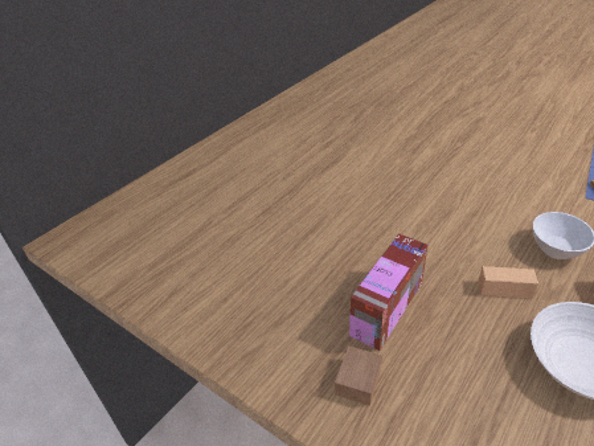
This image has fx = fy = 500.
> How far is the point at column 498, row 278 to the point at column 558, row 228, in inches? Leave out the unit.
6.7
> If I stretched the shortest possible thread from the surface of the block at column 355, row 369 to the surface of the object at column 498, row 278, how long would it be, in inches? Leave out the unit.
7.1
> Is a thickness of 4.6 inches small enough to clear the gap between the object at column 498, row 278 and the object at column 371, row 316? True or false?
False
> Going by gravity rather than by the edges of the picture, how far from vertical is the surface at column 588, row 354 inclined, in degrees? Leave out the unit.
90
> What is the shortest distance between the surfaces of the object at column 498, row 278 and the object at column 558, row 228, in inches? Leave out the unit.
1.9
